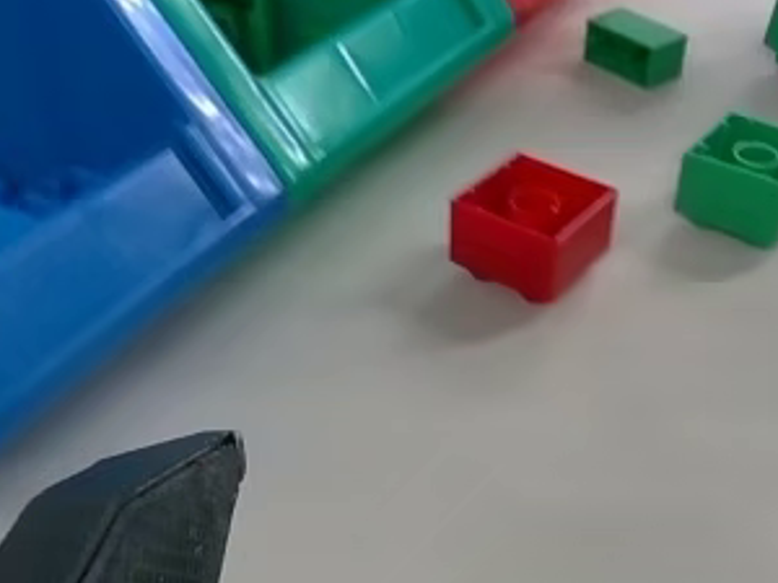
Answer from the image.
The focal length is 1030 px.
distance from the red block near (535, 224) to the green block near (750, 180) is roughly 5.8cm
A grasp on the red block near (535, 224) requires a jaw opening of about 3.7cm.
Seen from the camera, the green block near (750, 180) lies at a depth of 25.8cm.
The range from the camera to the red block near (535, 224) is 24.5cm.
